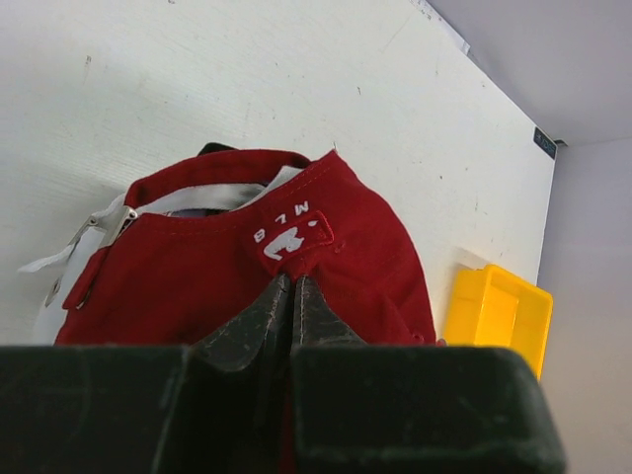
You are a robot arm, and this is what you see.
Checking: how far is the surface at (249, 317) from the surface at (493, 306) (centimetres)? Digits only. 72.5
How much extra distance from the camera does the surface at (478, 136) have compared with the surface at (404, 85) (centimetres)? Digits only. 11.7
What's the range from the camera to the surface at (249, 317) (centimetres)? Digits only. 9.9
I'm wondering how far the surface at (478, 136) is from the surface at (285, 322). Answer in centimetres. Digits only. 69.0
